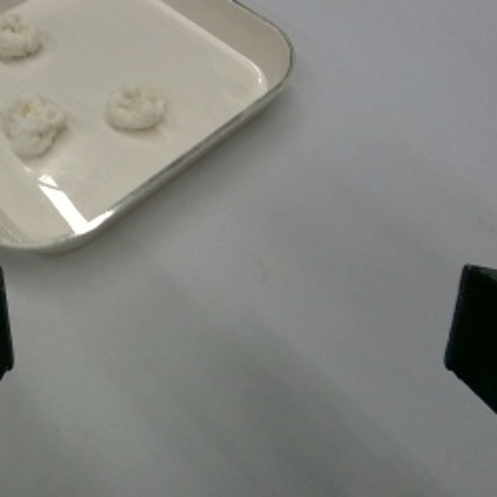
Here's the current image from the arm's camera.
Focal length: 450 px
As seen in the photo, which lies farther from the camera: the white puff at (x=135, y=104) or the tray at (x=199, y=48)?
tray
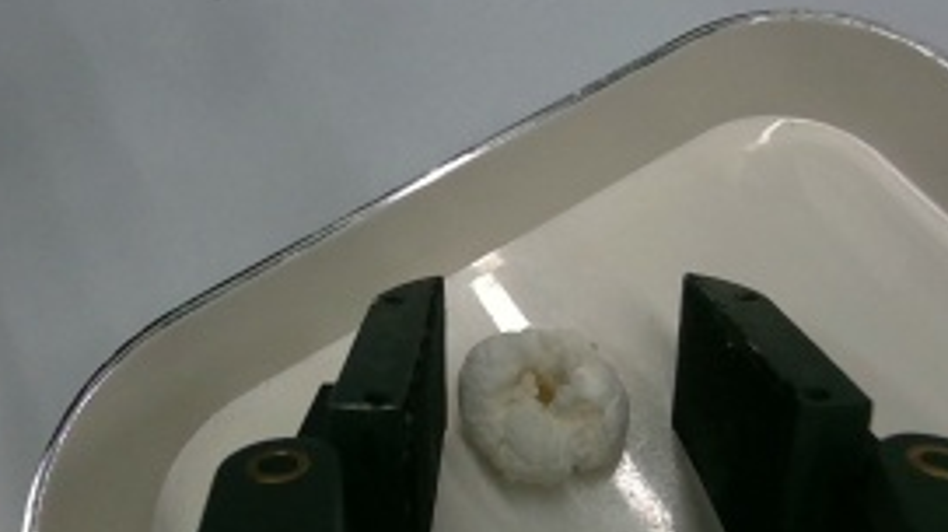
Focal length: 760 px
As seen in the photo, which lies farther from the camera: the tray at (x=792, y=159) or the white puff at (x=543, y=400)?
tray
